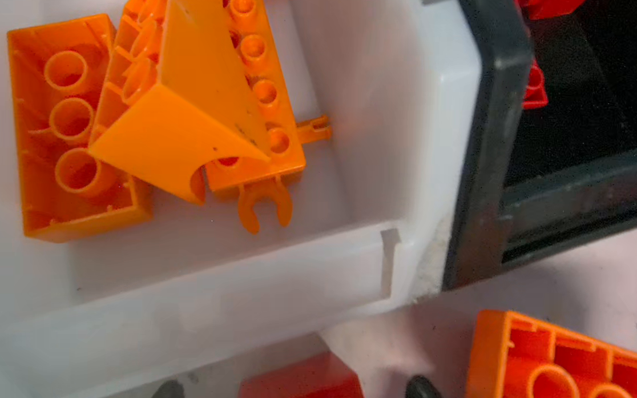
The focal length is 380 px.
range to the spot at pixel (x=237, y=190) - 12.5cm
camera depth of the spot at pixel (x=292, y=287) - 9.8cm
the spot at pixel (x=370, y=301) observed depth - 10.7cm
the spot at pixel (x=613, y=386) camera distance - 10.9cm
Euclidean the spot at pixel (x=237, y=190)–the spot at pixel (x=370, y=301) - 5.3cm
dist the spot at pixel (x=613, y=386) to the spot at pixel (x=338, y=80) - 10.8cm
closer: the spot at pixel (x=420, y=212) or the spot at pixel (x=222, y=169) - The spot at pixel (x=420, y=212)
